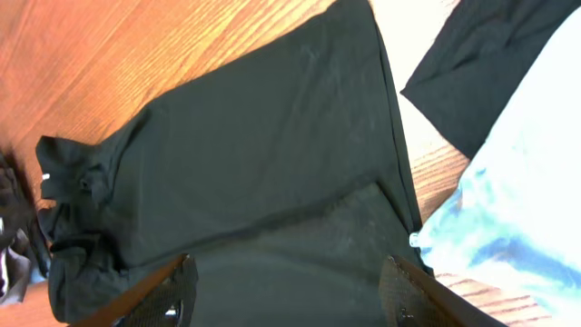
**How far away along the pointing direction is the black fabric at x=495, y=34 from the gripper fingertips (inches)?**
5.7

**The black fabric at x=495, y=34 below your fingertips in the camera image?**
no

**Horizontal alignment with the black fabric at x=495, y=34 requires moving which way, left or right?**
right

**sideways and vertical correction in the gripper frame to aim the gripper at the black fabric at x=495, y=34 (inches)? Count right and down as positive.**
(5.5, -2.7)

